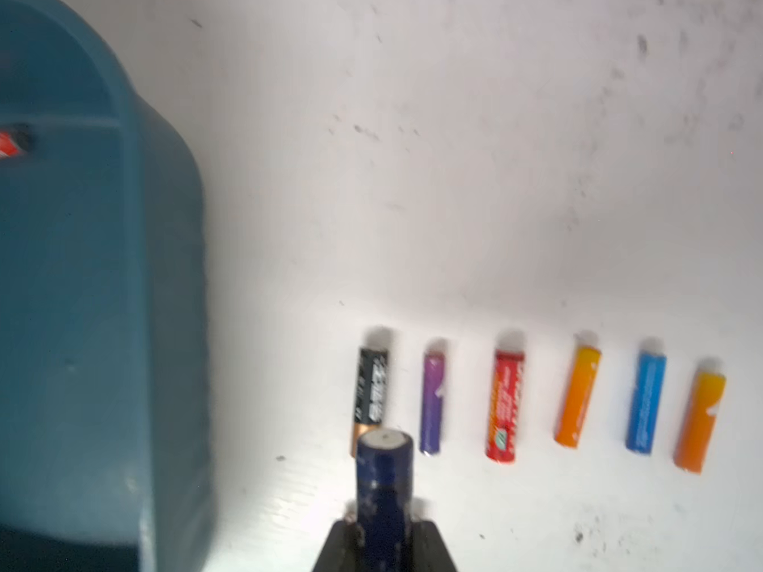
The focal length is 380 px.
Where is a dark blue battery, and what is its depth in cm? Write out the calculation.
Position in the image: (386, 448)
Edge pixels: (356, 543), (410, 544)
Apparent size = √((410 - 356)² + (544 - 543)²) = 54 px
Actual size ≈ 1.2 cm
Depth = focal length · actual size / apparent size = 380 · 1.2 / 54 = 8.4 cm
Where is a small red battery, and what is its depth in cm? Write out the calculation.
Position in the image: (507, 360)
Edge pixels: (499, 462), (510, 351)
Apparent size = √((510 - 499)² + (462 - 351)²) = 112 px
Actual size ≈ 4.6 cm
Depth = focal length · actual size / apparent size = 380 · 4.6 / 112 = 15.6 cm
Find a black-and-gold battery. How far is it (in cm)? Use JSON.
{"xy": [371, 386], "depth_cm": 16.6}
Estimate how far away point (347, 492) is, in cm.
18.4
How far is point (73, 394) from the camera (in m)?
0.183
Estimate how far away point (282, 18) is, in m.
0.168
